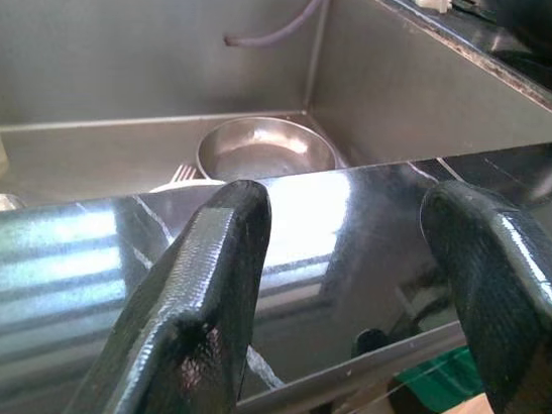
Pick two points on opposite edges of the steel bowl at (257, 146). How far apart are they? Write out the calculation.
Actual size ≈ 16.8 cm
Opposite edges: (198, 153), (325, 140)
Size in pixels = √((325 - 198)² + (153 - 140)²) = 128 px
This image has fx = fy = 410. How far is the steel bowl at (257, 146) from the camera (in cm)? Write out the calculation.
Depth = focal length · actual size / size in pixels = 410 · 16.8 / 128 = 53.8 cm
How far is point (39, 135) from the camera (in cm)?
49.0
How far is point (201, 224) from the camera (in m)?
0.072
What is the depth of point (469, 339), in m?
0.079
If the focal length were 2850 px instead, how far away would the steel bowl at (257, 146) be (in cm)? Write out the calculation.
Depth = focal length · actual size / size in pixels = 2850 · 16.8 / 128 = 374.1 cm
